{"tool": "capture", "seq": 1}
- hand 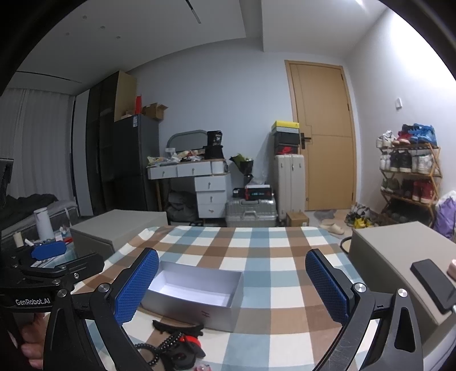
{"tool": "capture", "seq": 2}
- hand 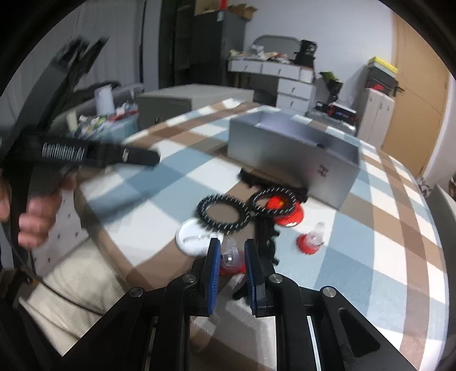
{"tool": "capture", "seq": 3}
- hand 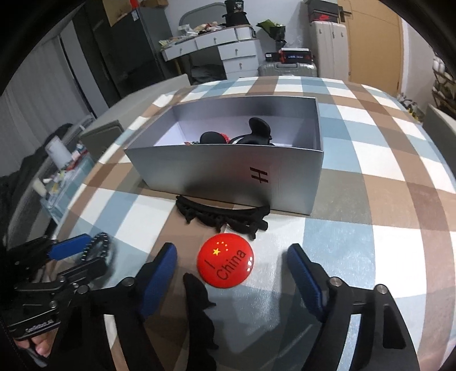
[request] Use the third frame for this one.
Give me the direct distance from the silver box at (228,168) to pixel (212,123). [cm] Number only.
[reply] 11
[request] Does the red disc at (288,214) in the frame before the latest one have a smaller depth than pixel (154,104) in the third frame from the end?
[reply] Yes.
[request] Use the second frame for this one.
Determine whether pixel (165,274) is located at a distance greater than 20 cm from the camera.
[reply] No.
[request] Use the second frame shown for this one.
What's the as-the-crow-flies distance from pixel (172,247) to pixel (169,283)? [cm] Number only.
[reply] 8
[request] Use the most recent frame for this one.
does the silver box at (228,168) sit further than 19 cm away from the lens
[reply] No.
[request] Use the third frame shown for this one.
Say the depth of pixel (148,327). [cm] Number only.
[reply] 10
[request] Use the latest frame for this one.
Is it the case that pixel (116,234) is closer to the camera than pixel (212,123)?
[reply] Yes.
